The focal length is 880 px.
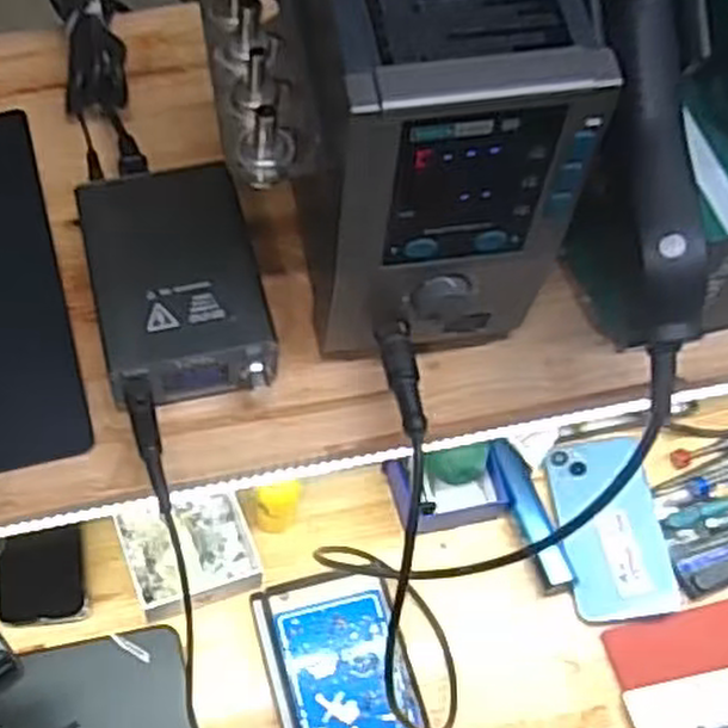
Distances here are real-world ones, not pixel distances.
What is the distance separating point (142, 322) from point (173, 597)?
0.318 m

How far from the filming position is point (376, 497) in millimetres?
781

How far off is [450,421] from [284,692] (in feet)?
0.994

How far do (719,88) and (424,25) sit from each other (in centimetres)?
16.6

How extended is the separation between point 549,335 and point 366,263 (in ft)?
0.480

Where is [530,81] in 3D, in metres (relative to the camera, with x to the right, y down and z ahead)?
(0.060, -0.104, 0.375)

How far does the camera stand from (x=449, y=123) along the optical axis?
37.6 cm

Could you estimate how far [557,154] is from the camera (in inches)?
15.80

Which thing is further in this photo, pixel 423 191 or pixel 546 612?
pixel 546 612

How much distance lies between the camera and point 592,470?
2.591 ft

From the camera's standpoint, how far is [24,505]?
0.421 metres

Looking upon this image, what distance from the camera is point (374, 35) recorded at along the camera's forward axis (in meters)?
0.382

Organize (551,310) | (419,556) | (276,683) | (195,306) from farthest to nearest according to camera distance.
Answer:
(419,556)
(276,683)
(551,310)
(195,306)

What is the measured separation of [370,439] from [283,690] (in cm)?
29.5

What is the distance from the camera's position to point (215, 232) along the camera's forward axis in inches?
18.96

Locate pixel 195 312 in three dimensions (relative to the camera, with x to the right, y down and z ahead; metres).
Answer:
(-0.087, -0.025, 0.452)

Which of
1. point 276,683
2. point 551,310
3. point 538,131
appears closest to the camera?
point 538,131

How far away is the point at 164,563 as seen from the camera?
71.1 centimetres

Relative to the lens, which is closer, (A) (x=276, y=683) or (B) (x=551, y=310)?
(B) (x=551, y=310)

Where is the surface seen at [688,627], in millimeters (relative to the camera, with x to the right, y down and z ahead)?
(257, 214, 731)

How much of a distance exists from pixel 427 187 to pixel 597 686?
18.83 inches

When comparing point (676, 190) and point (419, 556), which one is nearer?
point (676, 190)

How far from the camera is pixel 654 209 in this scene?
16.18 inches
